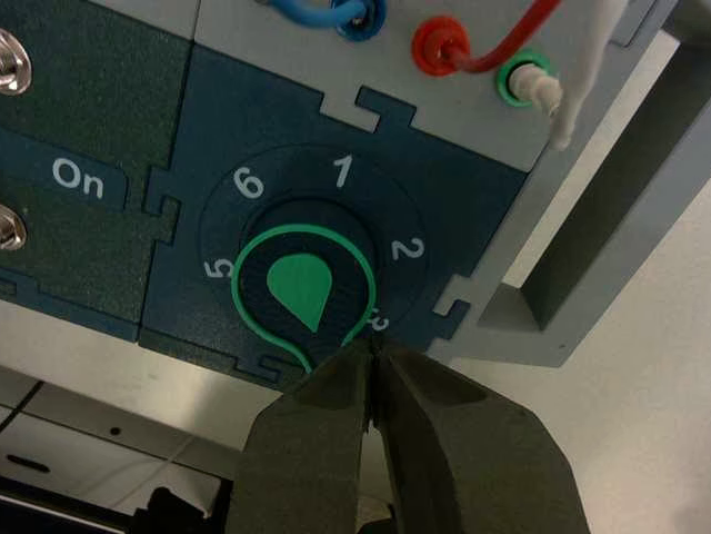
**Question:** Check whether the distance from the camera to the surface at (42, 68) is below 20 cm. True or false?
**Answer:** True.

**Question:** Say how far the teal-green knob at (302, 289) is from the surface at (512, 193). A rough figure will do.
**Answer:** 7 cm.

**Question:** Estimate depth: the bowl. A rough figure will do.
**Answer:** Not found.

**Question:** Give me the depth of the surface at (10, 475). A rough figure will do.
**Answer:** 45 cm.

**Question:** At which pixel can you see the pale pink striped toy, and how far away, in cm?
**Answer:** Pale pink striped toy not visible.

